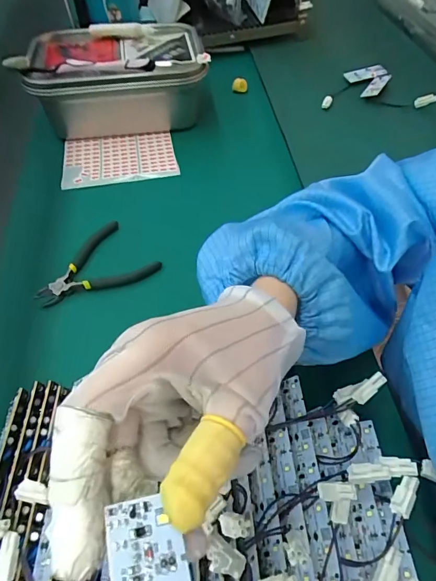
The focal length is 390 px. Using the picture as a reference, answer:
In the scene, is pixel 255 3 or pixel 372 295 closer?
pixel 372 295

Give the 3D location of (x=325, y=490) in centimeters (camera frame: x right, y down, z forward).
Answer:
(6.6, 12.3, 24.2)

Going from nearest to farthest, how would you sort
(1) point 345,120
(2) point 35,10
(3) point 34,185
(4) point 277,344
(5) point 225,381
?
(5) point 225,381
(4) point 277,344
(3) point 34,185
(1) point 345,120
(2) point 35,10

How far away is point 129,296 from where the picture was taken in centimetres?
41.9

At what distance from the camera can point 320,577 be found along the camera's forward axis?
0.814ft

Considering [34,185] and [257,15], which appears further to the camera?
[257,15]

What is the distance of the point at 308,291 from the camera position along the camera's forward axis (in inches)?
8.83

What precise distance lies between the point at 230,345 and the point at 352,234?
0.187 metres

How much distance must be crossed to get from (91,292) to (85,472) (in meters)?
0.300

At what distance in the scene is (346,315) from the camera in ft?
0.759

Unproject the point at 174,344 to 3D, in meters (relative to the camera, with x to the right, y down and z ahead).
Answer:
(-0.017, 0.021, 0.155)

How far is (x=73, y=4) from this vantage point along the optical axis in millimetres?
670

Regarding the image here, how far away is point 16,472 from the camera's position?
0.287 meters

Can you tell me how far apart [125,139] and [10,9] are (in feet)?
1.316

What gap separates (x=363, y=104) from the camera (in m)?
0.575

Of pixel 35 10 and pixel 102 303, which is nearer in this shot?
pixel 102 303

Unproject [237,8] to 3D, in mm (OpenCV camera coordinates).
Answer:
(34, -505, 704)

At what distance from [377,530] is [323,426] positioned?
73mm

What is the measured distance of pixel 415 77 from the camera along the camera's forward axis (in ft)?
1.936

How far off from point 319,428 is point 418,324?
109 mm

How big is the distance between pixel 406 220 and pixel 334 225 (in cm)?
5.2

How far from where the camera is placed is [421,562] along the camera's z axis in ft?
0.859

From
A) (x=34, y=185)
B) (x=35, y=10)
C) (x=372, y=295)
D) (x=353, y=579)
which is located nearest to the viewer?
(x=353, y=579)
